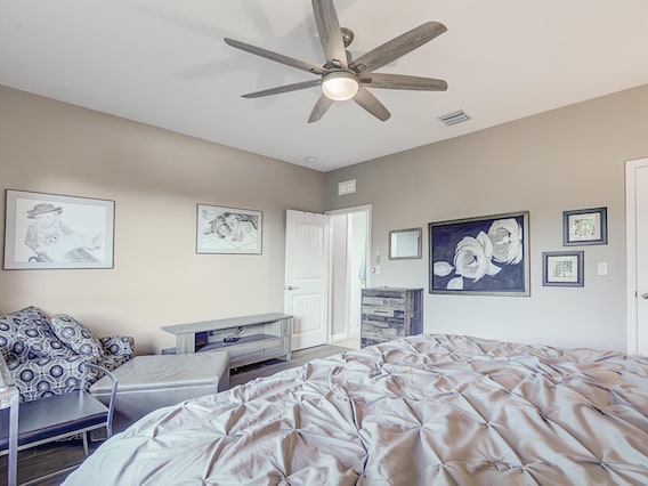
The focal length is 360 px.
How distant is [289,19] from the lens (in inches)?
88.5

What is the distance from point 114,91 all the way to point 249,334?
3.06 metres

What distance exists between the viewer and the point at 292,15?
2.21 metres

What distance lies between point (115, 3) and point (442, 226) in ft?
11.9

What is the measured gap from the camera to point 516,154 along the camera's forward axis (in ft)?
12.1

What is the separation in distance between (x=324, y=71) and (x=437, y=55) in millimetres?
1016

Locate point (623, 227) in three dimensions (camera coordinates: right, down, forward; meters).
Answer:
(2.64, -0.14, 3.03)

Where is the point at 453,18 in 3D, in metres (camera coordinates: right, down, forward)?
(0.82, -1.41, 2.20)

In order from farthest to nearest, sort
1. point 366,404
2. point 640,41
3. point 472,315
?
1. point 472,315
2. point 640,41
3. point 366,404

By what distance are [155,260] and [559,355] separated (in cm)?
383

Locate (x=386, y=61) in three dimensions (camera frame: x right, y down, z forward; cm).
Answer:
(36, -105, 205)

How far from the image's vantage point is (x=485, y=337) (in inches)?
152

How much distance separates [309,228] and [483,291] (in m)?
2.64

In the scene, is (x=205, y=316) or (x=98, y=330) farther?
(x=205, y=316)

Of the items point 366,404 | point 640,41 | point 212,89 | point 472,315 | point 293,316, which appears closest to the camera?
point 366,404

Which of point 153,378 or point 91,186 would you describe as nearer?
point 153,378

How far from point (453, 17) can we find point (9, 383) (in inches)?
120

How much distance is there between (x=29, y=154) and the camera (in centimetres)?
329

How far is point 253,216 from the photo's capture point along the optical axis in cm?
490

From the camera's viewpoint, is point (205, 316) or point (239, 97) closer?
point (239, 97)

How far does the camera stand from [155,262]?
4.03 m

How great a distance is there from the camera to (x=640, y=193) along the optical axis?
296 cm

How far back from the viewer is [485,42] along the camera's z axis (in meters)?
2.42
